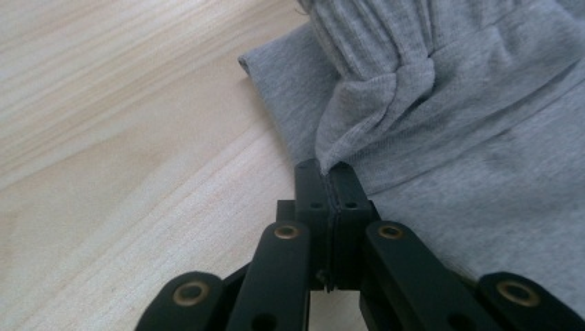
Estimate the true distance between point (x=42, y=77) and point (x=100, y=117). My estimate is 1.3 in.
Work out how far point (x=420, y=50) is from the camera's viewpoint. 3.6 in.
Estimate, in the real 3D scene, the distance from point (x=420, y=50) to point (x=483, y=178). Looks like 1.9 in.
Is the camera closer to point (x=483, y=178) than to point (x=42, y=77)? yes
